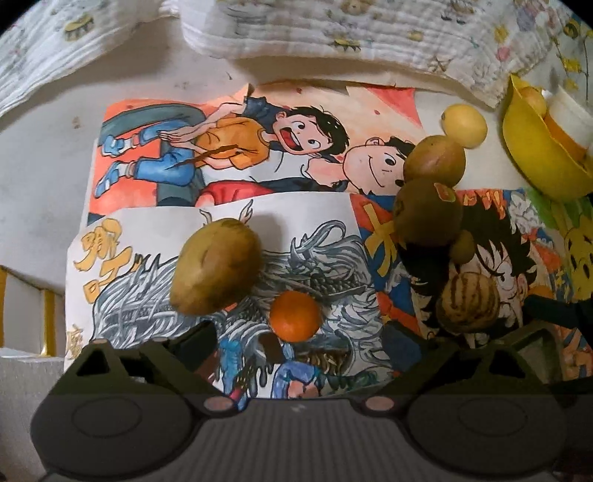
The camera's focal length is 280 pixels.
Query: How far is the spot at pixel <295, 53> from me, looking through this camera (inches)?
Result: 7.4in
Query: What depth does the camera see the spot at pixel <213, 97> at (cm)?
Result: 26.4cm
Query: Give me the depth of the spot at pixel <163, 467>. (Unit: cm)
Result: 3.5cm
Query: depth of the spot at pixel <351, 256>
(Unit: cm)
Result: 20.7cm
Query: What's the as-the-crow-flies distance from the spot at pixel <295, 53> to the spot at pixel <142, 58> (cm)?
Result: 15.8cm
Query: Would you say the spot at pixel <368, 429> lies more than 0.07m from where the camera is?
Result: No
